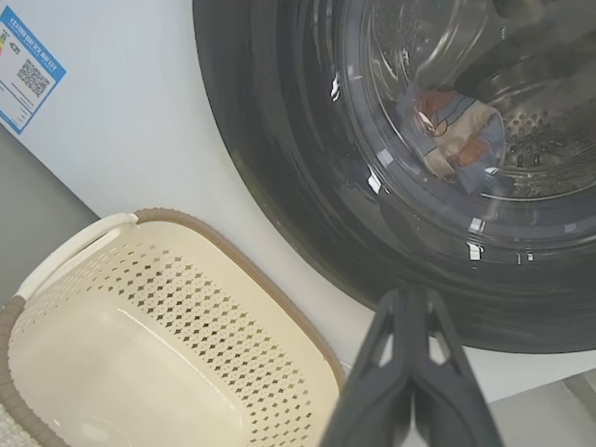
deeper of pixel [363, 68] and pixel [277, 386]: Pixel [277, 386].
measured depth of pixel [579, 195]: 14 in.
pixel [277, 386] → pixel [488, 208] length: 13 in.
pixel [218, 168] camera distance: 19 in.
which farther pixel [582, 340] or pixel [109, 213]: Pixel [109, 213].
